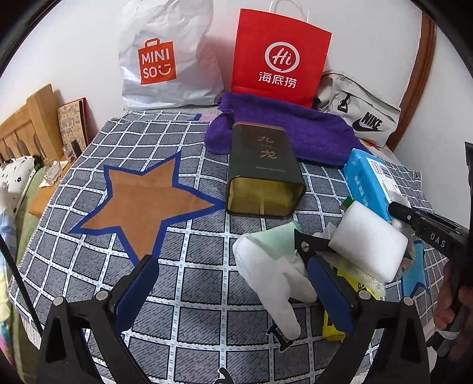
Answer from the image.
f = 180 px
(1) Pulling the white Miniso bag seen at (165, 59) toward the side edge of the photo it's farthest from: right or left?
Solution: Right.
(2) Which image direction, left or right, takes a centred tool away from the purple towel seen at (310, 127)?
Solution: Left.
